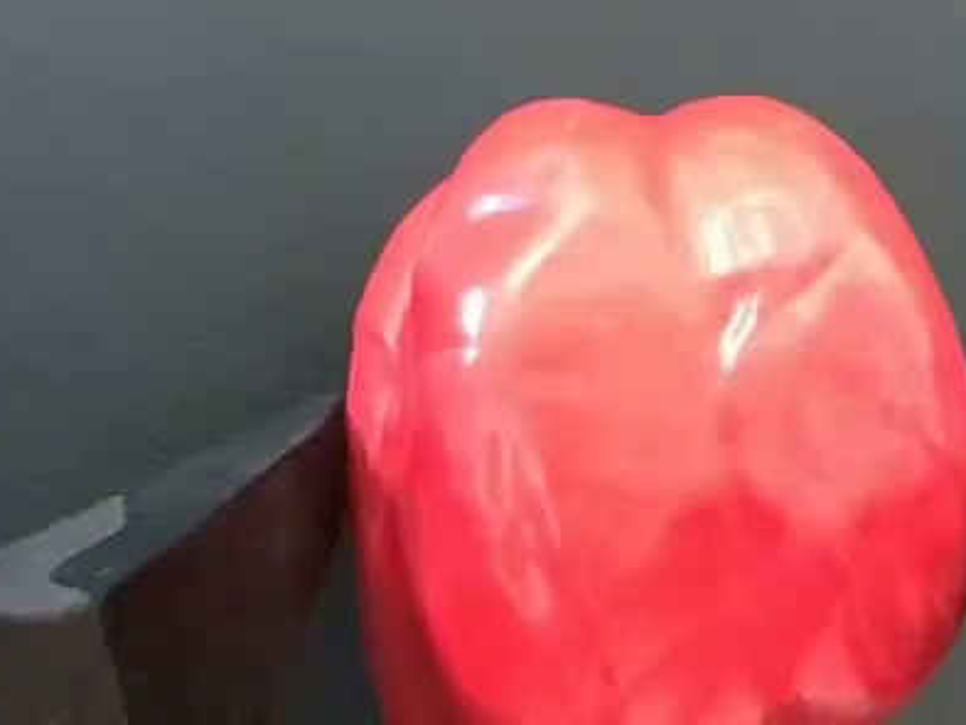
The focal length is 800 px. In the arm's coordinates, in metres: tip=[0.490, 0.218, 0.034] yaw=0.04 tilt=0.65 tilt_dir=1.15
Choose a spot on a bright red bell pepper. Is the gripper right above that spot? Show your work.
Bright red bell pepper: pixel (672, 406)
Going straight down, the gripper lands at: (641, 430)
Offset right in the image ≈ -0.008 m (as if seen from straight overhead; perspective puts the point's pixel right of the landing spot)
Offset up in the image ≈ 0.001 m
Image right, in the arm's axes = (cos(yaw), sin(yaw)) = (cos(0.04), sin(0.04)) = (0.999, 0.040)
Image up, in the arm's axes = (-sin(yaw), cos(yaw)) = (-0.040, 0.999)
Move = offset right × image right + offset up × image up = -0.008 × (0.999, 0.040) + 0.001 × (-0.040, 0.999) = (-0.008, 0.001) m
New position = tip + move = (0.490, 0.218) + (-0.008, 0.001) = (0.482, 0.219) m
Distance to move = √((-0.008)² + 0.001²) = 0.008 m
Lined up (within 0.02 m)? 0.008 < 0.02, so yes
